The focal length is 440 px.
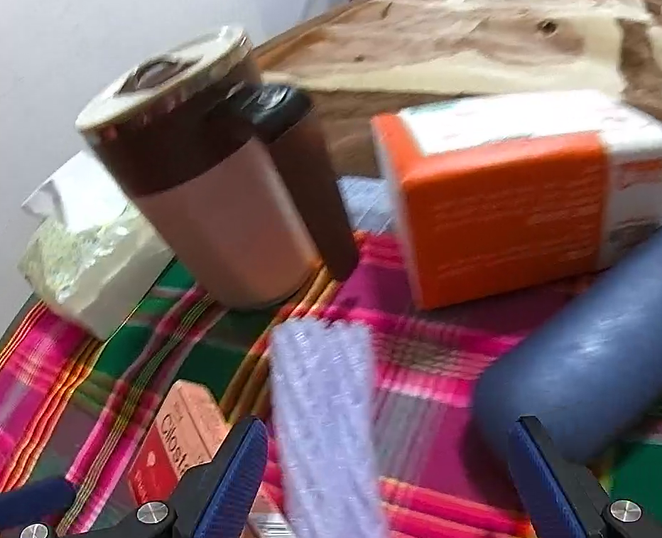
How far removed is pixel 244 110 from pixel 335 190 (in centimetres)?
4.9

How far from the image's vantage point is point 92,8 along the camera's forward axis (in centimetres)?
105.2

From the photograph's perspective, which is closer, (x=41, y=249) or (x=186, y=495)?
(x=186, y=495)

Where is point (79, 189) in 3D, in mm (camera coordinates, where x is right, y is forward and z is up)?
(-190, 287, 64)

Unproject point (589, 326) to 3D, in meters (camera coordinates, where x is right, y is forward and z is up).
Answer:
(0.094, 0.138, -0.019)

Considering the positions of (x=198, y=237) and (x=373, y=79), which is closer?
(x=198, y=237)

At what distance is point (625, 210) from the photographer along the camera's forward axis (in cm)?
16.0

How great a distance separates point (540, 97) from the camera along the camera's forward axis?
0.188 meters

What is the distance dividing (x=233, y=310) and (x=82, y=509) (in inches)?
5.57

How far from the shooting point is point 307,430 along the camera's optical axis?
0.460 feet

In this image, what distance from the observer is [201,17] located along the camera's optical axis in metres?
1.402

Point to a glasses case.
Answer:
[606, 342]

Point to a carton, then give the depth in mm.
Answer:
(528, 192), 157 mm

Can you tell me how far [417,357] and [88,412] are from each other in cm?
19.3

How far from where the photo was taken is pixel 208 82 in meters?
0.154

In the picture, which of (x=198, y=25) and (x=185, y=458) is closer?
(x=185, y=458)

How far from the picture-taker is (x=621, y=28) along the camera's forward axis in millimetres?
526

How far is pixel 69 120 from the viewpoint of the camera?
1.114 m

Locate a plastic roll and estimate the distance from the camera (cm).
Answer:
(329, 463), 13.3 cm

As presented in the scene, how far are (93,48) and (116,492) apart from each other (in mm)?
1391
